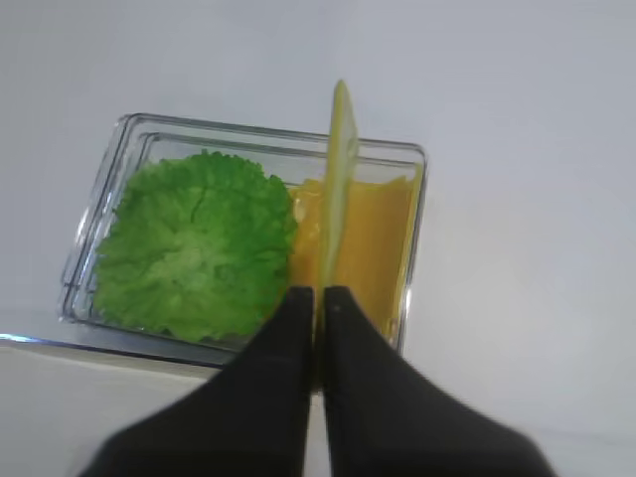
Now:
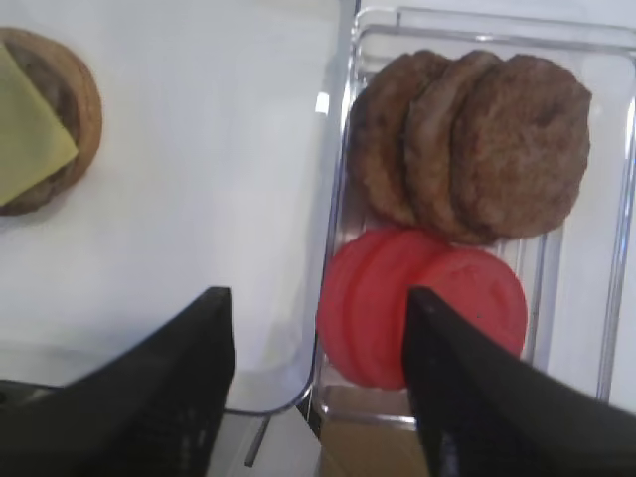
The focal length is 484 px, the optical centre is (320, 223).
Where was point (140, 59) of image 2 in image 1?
out of view
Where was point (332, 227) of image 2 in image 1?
out of view
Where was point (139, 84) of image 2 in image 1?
out of view
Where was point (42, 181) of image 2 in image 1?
out of view
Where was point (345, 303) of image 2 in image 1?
out of view
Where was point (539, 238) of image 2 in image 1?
out of view
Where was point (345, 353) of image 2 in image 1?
out of view
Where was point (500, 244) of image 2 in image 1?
out of view
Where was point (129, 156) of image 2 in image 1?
out of view
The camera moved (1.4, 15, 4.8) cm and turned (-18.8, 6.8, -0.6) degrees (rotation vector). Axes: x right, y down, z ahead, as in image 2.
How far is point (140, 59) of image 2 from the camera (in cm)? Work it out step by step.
In image 1: out of view, so can't triangulate
Depth ≈ 27.4 cm
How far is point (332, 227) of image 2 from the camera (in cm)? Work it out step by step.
In image 1: out of view, so can't triangulate
Depth ≈ 26.2 cm
